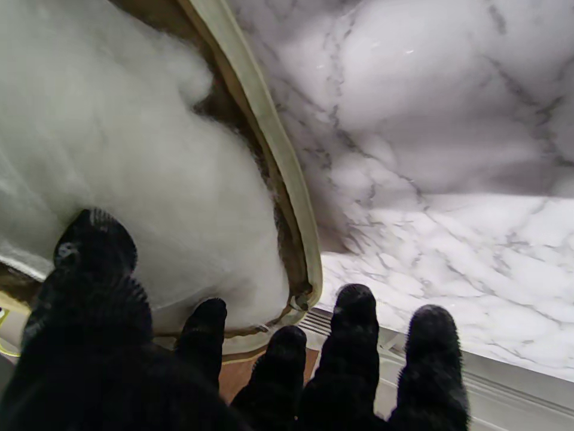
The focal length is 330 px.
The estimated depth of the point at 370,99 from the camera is 6 inches.
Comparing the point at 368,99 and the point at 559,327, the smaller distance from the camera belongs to the point at 368,99.
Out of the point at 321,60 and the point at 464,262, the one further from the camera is the point at 464,262.
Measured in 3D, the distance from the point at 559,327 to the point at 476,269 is 4 inches.
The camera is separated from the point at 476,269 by 10 inches.
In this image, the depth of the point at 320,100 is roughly 6 inches.
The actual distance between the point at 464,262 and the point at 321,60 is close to 7 inches.
